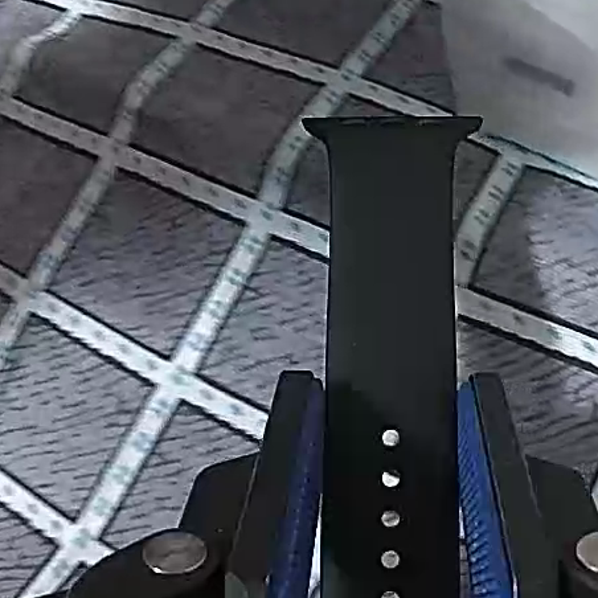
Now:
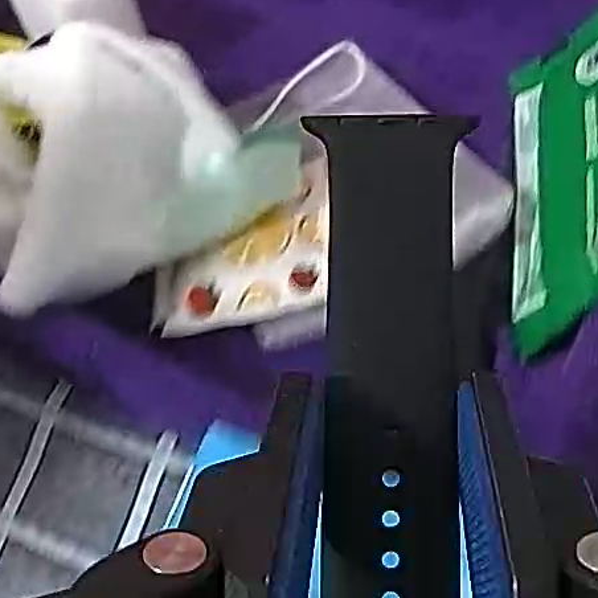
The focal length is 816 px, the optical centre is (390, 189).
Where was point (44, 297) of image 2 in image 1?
out of view
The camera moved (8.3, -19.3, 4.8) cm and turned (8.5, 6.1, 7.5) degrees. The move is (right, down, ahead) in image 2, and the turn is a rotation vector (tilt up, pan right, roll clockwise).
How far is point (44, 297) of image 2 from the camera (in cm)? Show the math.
Same point in image 1: out of view, so can't triangulate
Depth ≈ 22.0 cm
